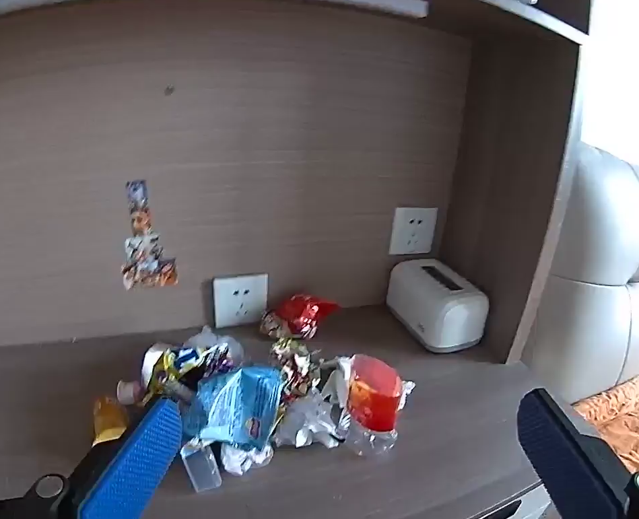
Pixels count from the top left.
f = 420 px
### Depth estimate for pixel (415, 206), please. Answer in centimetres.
The depth is 70.1cm.

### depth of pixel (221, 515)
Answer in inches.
Around 13.1in.

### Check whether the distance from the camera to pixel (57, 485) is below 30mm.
no

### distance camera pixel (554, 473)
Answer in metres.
0.077m or so.

